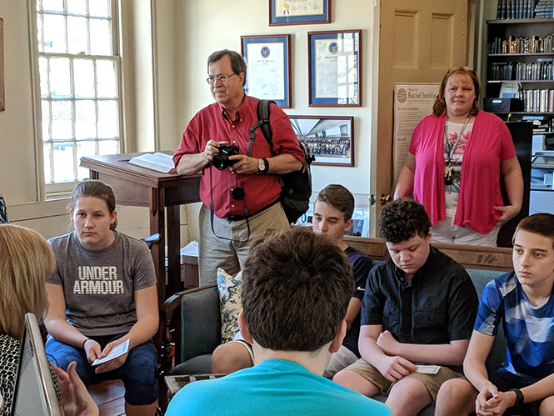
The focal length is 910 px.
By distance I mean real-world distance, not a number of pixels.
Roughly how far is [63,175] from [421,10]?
266 cm

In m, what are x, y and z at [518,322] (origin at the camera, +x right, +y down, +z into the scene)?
(0.84, 0.40, 3.13)

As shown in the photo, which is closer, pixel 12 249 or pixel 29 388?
pixel 29 388

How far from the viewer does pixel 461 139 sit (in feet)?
16.1

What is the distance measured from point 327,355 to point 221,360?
78.1 inches

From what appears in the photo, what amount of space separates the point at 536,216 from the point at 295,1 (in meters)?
3.90

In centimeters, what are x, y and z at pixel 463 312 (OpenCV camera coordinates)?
(68, 38, 328)

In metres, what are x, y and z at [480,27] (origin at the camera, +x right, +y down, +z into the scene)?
(1.79, -1.57, 8.23)

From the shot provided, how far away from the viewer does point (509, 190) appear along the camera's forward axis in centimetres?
484

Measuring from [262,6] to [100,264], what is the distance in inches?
138

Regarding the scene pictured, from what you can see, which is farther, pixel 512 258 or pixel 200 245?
pixel 200 245

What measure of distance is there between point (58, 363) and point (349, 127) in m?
3.51

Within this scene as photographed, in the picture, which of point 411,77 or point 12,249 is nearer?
point 12,249

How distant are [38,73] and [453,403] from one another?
406 centimetres

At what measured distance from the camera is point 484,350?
314 centimetres

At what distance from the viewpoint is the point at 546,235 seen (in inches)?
117

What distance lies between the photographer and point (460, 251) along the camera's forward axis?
374 centimetres

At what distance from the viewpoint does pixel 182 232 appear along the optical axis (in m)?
7.32

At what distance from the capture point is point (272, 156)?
4629mm

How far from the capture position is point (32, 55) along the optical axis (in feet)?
19.7

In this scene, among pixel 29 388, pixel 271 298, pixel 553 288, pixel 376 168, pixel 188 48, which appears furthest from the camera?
pixel 188 48

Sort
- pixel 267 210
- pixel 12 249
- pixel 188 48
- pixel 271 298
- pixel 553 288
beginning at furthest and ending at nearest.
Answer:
1. pixel 188 48
2. pixel 267 210
3. pixel 553 288
4. pixel 12 249
5. pixel 271 298

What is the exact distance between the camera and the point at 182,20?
23.3ft
